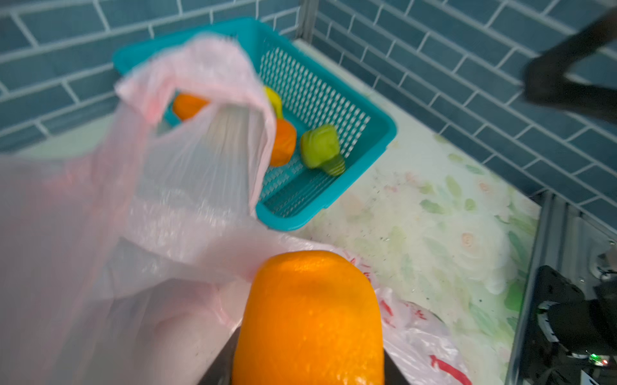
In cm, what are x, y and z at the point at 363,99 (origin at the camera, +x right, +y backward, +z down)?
(10.2, -34.8, -16.7)

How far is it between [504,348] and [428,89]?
1.710 feet

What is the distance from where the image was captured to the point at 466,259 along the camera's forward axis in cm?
37.3

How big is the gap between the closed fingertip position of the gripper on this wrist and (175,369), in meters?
0.226

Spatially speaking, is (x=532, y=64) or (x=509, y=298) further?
(x=509, y=298)

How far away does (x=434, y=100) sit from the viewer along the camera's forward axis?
1.789ft

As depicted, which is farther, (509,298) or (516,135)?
(516,135)

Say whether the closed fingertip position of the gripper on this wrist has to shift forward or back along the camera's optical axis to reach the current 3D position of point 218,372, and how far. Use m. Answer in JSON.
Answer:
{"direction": "back", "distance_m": 0.026}

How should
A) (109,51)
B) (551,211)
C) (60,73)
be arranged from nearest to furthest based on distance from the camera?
(60,73) → (109,51) → (551,211)

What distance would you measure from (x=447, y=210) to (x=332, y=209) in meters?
0.233

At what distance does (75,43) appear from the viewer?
32.4 cm

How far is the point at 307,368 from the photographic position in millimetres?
62

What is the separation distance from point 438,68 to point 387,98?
13.8cm

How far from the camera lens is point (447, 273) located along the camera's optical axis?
0.353m

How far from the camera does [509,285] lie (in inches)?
14.33

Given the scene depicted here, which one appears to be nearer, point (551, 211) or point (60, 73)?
point (60, 73)

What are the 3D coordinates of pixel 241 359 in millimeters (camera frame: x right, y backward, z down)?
(-18, -68, 44)

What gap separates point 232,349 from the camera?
7.8cm

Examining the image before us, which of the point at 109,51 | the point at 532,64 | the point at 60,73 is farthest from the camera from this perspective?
the point at 109,51

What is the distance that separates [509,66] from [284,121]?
0.460 meters

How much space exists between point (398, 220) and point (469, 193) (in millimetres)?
197

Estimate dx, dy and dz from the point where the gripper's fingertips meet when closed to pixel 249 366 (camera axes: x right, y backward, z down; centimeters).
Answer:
(-1.4, 2.9, -0.7)

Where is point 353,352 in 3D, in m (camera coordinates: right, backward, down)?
(0.016, -0.067, 0.041)

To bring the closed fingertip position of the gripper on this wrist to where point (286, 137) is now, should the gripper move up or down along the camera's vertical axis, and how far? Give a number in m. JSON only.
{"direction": "up", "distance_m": 0.162}

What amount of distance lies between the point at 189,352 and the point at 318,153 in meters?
0.304

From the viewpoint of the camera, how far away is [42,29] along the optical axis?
0.294m

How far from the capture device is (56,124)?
0.364 meters
